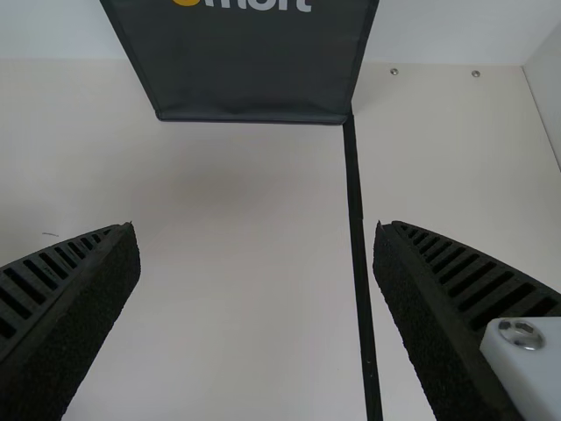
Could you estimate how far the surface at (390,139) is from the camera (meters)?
Estimated at 0.524 meters.
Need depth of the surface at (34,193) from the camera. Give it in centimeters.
47.8 centimeters.
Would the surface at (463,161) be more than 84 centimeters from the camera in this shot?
no
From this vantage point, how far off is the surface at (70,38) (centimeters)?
About 54.9 centimeters.
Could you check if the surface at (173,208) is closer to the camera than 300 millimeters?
no
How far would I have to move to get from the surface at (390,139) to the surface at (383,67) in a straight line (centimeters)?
approx 15.0 centimeters
